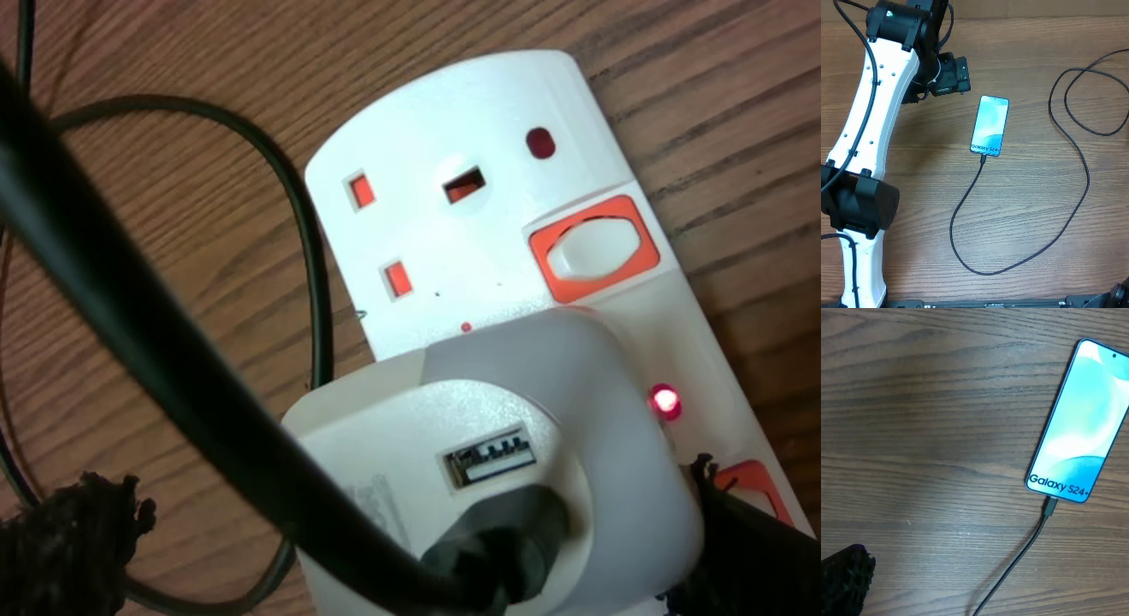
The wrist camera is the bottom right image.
Query: Compute the real length of the phone near 1086,419. Report lengths in millimetres.
Result: Around 161 millimetres long.
Query: The wooden table near 859,436 from the phone near 1086,419, distance, in millimetres?
Result: Best guess: 226 millimetres.
Query: Work out how far the wooden table near 859,436 is from the camera's viewpoint. Report lengths in millimetres.
Result: Depth: 266 millimetres.
Query: What's the z-distance of the phone near 1086,419 from the camera, in millimetres?
Result: 286 millimetres, roughly.
